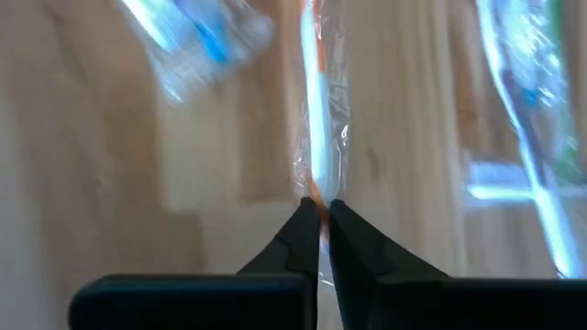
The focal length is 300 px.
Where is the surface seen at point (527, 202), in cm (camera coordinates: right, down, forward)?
(11.9, 1.8, 15.1)

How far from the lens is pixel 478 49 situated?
5.54 inches

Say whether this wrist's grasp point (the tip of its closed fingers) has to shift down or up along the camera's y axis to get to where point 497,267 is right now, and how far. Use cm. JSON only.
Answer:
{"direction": "down", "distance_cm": 2.9}

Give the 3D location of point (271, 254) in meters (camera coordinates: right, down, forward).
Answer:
(-0.005, 0.020, 0.067)

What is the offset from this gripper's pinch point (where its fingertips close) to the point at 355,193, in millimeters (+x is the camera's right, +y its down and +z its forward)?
(13, -9, 3)

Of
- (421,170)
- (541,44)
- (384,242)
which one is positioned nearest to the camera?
(384,242)

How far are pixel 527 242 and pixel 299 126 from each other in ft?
0.448

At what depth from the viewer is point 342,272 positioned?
0.077 meters

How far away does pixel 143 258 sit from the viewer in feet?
0.280

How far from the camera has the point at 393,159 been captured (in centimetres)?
12.0

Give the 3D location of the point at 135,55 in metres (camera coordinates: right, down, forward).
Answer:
(-0.046, -0.032, 0.085)

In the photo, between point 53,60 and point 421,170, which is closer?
point 53,60

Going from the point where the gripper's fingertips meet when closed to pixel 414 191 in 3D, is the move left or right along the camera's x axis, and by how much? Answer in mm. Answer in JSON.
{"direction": "right", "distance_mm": 39}

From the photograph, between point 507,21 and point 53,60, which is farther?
point 507,21

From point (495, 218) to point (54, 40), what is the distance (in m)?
0.183

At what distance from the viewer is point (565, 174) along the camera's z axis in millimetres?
155

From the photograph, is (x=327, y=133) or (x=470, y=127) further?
(x=470, y=127)

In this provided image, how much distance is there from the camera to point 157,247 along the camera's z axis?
8.7 cm

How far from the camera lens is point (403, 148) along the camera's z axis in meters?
0.122

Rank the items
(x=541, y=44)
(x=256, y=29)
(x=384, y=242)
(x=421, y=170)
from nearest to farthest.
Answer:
(x=384, y=242) → (x=256, y=29) → (x=421, y=170) → (x=541, y=44)

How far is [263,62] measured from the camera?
101 millimetres

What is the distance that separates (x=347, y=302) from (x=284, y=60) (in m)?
0.079

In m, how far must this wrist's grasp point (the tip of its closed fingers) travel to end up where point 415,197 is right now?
0.043

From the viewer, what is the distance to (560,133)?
156mm

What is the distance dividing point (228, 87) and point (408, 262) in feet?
0.239

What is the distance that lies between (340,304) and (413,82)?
94 mm

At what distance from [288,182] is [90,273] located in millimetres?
63
